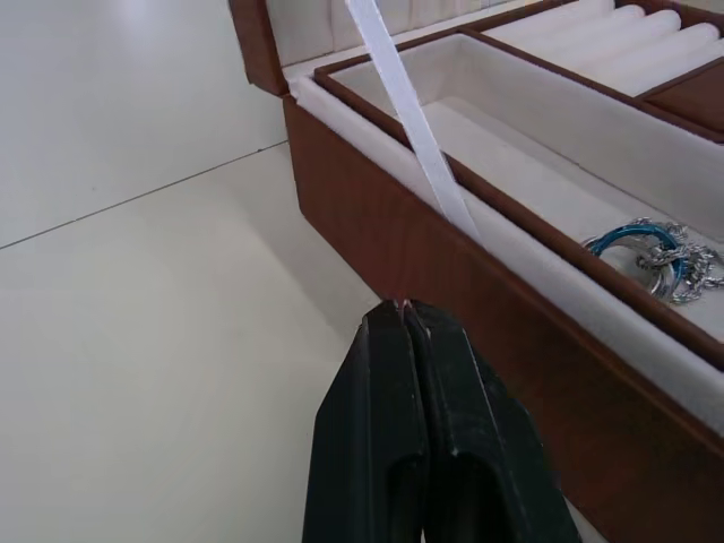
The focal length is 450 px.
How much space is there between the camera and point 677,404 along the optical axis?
0.07 metres

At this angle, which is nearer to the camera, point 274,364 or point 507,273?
point 507,273

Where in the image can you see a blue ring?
[655, 255]

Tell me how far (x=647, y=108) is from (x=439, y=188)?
0.229ft

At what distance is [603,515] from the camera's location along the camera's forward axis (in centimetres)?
9.7

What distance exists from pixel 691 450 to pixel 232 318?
0.411ft

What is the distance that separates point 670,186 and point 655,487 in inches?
3.26

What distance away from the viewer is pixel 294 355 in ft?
0.46

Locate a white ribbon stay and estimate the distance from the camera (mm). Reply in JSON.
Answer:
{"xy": [412, 126], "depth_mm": 105}

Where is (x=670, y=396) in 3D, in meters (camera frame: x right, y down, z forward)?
(0.051, 0.021, 0.074)

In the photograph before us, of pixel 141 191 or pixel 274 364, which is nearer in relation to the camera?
pixel 274 364

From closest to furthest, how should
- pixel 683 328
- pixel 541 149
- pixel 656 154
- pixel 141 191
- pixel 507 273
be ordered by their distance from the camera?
1. pixel 683 328
2. pixel 507 273
3. pixel 656 154
4. pixel 541 149
5. pixel 141 191

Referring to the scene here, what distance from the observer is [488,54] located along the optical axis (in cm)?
15.9

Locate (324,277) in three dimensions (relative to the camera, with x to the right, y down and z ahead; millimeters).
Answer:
(-14, 3, 163)

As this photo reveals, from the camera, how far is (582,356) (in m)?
0.08

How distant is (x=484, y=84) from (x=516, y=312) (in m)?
0.11

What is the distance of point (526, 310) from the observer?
9.1 centimetres

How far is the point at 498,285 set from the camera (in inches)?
3.78

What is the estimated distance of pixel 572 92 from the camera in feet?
0.45
